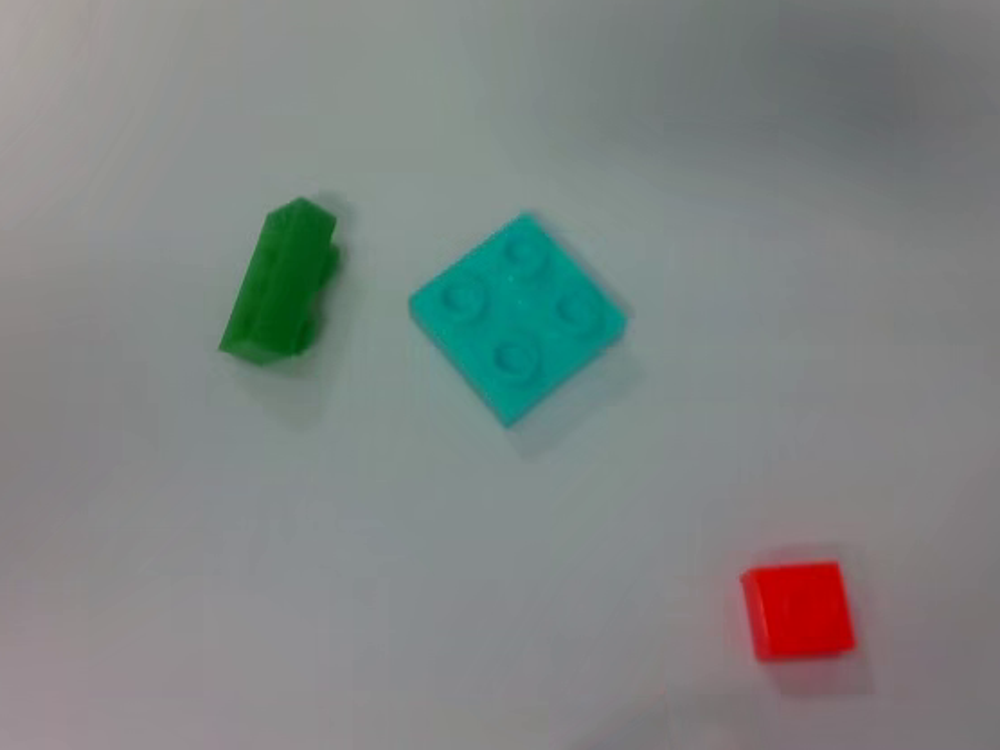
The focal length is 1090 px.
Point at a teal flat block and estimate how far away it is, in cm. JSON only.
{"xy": [518, 315], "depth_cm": 21.6}
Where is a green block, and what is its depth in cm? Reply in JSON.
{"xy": [277, 281], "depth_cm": 21.4}
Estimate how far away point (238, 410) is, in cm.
21.8
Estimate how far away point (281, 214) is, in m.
0.220
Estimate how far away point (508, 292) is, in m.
0.217
